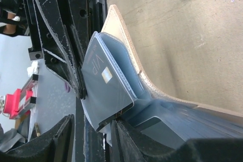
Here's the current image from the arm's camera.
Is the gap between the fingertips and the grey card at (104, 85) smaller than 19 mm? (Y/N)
N
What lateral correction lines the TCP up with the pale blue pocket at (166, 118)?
46 mm to the right.
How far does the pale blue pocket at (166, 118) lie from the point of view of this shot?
Looks like 111 mm.
